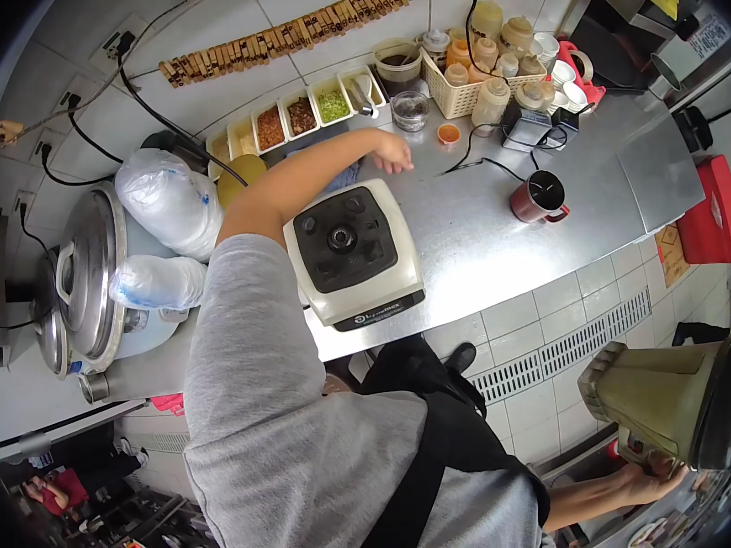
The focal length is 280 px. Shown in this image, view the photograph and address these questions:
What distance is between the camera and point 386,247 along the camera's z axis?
0.395m

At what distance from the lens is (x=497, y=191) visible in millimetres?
541

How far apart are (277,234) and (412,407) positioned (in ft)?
0.744

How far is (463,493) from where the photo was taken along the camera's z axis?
166 mm

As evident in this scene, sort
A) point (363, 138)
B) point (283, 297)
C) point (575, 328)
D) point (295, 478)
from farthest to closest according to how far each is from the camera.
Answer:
1. point (575, 328)
2. point (363, 138)
3. point (283, 297)
4. point (295, 478)

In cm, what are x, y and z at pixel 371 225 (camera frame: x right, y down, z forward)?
(0.8, -6.9, 39.8)

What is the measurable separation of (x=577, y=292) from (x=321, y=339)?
1342 mm

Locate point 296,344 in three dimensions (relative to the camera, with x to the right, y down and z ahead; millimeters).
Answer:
(-49, 50, 193)

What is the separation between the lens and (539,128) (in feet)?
1.387

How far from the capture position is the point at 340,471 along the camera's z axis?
0.472ft

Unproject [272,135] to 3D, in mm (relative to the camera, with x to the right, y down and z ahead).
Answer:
(-209, -306, 547)

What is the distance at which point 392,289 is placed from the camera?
40.6 cm

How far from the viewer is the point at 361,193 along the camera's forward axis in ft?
1.331

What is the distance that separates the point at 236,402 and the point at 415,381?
15.99 inches

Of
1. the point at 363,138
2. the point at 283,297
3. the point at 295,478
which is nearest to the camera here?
the point at 295,478

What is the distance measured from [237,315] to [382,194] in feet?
0.976

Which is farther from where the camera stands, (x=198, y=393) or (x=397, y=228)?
(x=397, y=228)

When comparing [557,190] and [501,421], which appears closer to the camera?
[557,190]

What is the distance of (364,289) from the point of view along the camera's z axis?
415 mm

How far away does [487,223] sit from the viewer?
54.5 centimetres

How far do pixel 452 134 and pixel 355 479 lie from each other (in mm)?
624

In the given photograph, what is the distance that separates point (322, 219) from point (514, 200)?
40.3 cm

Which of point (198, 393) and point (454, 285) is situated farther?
point (454, 285)
